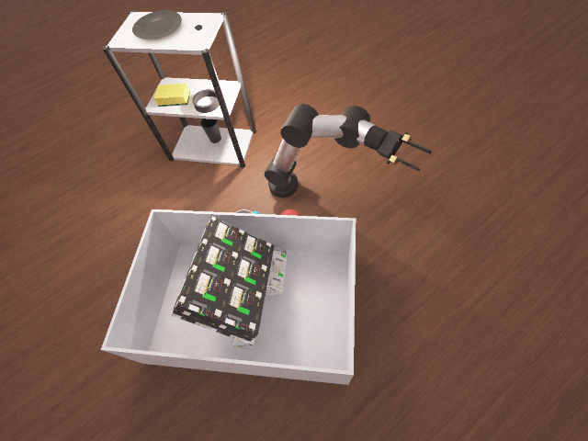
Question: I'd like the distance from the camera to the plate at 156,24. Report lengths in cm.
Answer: Maybe 103.0 centimeters.

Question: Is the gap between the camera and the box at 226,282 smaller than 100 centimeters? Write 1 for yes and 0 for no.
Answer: 1

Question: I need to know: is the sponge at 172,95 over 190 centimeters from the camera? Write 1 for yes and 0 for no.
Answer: 0

